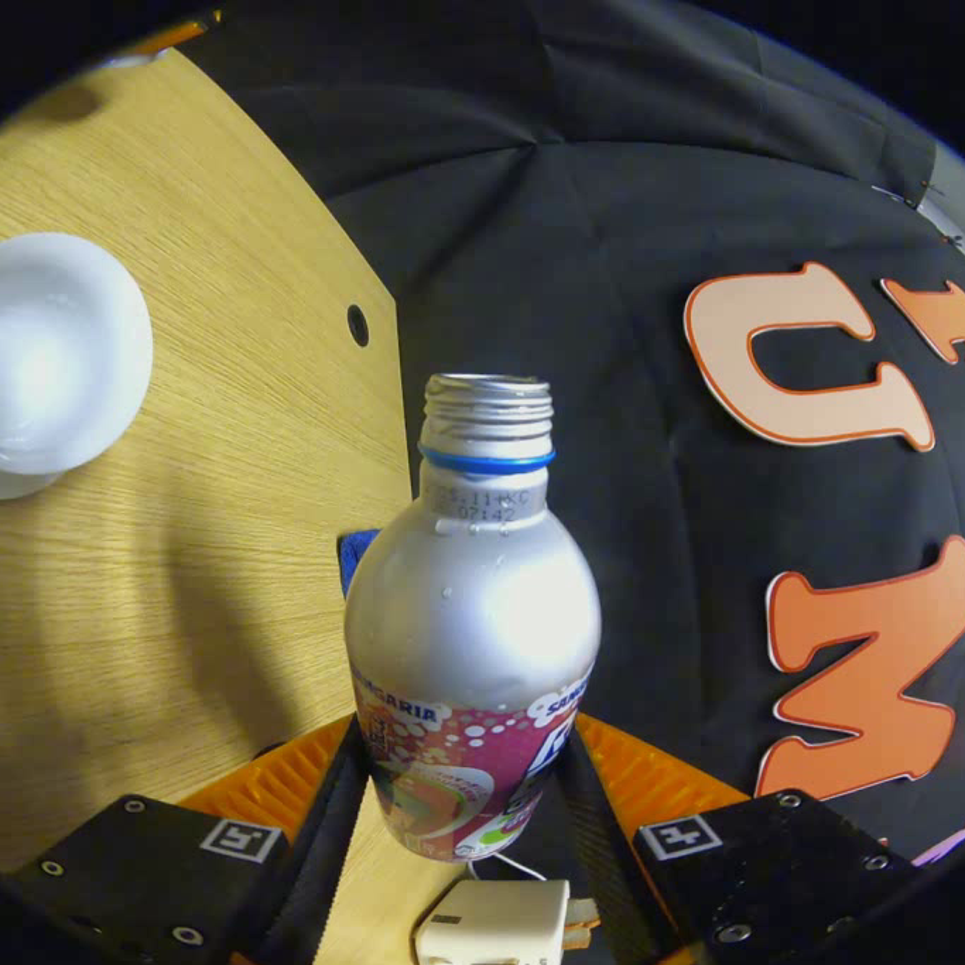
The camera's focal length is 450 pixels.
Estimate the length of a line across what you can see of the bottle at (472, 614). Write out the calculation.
Physical span ≈ 5.8 cm
Opposite edges: (345, 635), (596, 594)
Span in the image = √((596 - 345)² + (635 - 594)²) = 254 px
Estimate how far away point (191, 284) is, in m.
0.217
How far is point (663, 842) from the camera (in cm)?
6.0
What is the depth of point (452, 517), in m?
0.092
